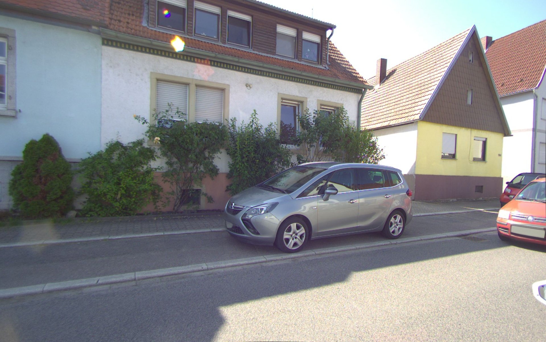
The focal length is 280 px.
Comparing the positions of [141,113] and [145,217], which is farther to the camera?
[141,113]

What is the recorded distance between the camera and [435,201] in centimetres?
1239

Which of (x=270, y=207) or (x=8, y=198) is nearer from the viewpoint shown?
(x=270, y=207)

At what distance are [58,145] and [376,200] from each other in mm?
7720

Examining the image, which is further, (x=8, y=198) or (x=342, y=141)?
(x=342, y=141)

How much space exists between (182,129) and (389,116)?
36.7ft

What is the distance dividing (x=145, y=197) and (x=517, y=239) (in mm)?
9467

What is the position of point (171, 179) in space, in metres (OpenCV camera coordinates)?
(-2.98, 0.18, 8.09)

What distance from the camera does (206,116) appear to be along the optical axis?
8718 millimetres

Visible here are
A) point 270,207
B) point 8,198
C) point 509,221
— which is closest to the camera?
point 270,207

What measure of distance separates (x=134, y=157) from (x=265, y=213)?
440cm

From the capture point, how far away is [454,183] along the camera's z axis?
1416 centimetres

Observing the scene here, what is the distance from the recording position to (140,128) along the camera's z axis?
7747 millimetres

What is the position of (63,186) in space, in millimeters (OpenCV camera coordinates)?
(-5013, 307, 6643)

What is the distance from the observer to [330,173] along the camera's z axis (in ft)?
18.3

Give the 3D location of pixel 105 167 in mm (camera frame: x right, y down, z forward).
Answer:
(-4254, -139, 7046)

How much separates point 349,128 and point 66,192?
9203mm

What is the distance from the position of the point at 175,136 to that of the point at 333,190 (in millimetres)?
4624

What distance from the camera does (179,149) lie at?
25.2ft

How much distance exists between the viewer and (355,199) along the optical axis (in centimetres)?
578

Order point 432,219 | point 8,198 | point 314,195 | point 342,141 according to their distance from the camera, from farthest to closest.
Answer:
point 342,141 > point 432,219 > point 8,198 > point 314,195

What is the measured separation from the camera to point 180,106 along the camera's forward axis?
8312 mm

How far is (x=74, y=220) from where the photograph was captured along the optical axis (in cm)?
642
